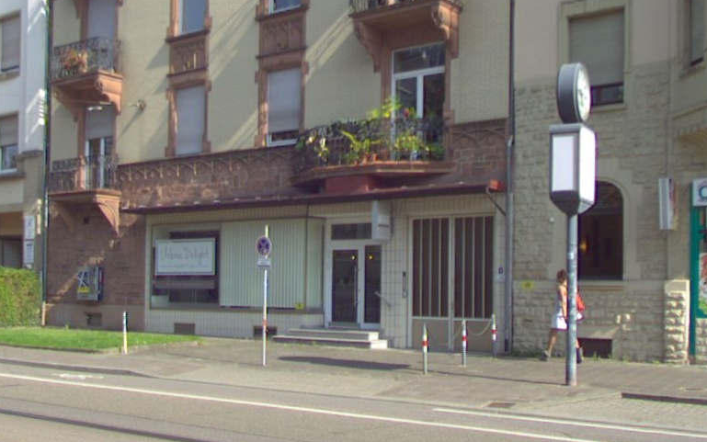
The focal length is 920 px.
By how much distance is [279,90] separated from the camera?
2465cm

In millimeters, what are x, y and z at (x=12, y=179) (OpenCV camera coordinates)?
(-11521, -1394, 30046)

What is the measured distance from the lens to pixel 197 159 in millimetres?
25870

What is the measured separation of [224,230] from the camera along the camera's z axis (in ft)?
82.5

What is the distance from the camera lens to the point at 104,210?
27259 millimetres

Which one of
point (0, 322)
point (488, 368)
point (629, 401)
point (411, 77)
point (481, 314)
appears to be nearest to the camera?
point (629, 401)

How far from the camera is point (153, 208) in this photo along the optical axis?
26685mm

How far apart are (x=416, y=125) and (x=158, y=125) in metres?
8.94

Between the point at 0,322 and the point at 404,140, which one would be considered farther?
the point at 0,322

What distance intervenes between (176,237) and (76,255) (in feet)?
10.9

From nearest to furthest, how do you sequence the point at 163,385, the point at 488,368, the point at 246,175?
the point at 163,385 < the point at 488,368 < the point at 246,175

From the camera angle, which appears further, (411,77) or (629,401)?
(411,77)

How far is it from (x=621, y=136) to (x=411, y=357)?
20.4 feet

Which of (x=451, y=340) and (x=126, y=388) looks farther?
(x=451, y=340)

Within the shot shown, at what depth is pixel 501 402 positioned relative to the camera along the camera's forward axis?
14.1 metres

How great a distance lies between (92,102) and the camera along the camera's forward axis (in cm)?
2863

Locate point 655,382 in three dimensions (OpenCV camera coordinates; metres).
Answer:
(4.89, 2.59, 15.63)

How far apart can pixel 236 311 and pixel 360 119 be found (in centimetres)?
622

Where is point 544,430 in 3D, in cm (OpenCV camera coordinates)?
(229, 247, 1134)

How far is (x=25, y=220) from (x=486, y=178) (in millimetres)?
16584

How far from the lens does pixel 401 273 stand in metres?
22.0

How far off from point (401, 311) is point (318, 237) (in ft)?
11.1

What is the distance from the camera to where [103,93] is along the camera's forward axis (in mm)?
27413
